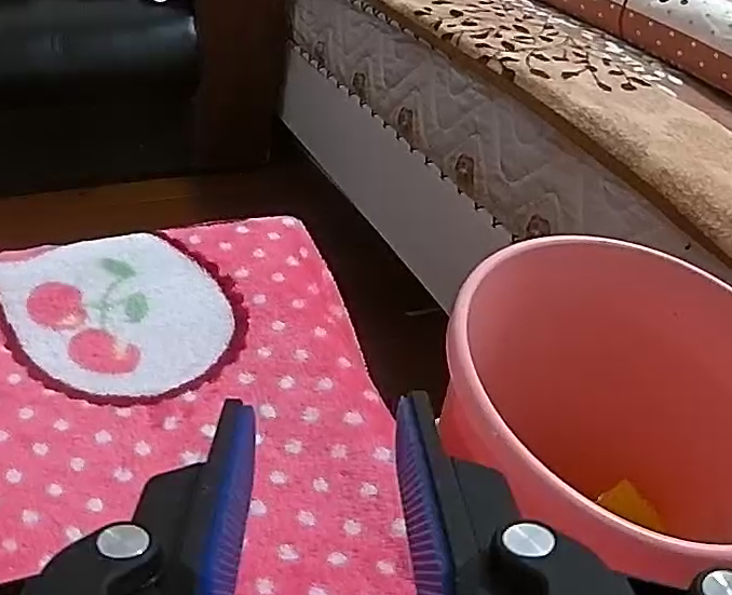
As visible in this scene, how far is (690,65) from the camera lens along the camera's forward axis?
0.77 m

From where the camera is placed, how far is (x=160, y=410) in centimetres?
27.6

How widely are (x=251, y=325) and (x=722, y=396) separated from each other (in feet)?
0.96

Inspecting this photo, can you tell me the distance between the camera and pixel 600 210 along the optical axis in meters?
0.68

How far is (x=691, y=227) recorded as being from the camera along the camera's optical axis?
56.7cm

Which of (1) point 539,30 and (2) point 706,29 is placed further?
(1) point 539,30

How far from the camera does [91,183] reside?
1.22m

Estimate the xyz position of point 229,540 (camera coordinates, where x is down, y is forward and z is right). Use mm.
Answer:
(36, 91, -19)

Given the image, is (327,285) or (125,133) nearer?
(327,285)

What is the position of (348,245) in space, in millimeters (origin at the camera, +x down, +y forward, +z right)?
(-97, 1245, -33)

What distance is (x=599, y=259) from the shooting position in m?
0.39

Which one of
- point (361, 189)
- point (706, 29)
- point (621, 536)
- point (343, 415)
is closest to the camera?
point (621, 536)

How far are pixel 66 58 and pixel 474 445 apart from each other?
3.489 feet

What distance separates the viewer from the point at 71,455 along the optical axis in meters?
0.25

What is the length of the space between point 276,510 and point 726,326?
11.57 inches

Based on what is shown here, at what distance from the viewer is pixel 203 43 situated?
1.15 m

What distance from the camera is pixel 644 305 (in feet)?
1.29

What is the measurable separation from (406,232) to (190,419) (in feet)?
2.57

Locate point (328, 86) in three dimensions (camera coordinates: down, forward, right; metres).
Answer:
(-0.378, 1.155, -0.065)

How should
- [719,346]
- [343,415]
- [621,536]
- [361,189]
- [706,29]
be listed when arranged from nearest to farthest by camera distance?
[621,536] < [343,415] < [719,346] < [706,29] < [361,189]

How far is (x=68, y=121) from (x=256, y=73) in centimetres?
37.8

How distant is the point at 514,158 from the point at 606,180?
0.480ft
